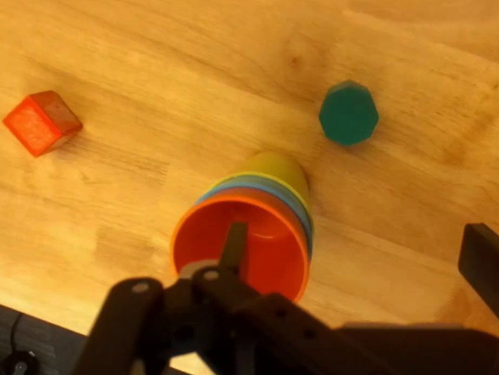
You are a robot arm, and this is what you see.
**Question:** What's the minimum gripper opening that fits around the red block located at (42, 123)? Measure in centimetres. Roughly is fine.
**Answer:** Approximately 5 cm.

**Question:** How distant is the yellow cup located at (270, 165) from the red block located at (42, 123)? Measure in centimetres. Roughly is fine.
**Answer:** 18 cm

